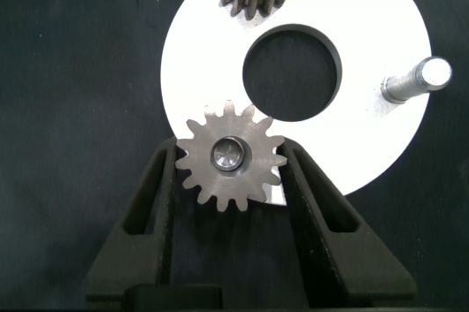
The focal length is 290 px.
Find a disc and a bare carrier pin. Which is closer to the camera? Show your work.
Disc: pixel (196, 53), depth ≈ 15.2 cm
Bare carrier pin: pixel (419, 79), depth ≈ 12.0 cm
Depths: 12.0 < 15.2
Answer: bare carrier pin
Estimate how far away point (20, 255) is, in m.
0.168
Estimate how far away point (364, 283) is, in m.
0.064
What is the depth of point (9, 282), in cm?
16.9
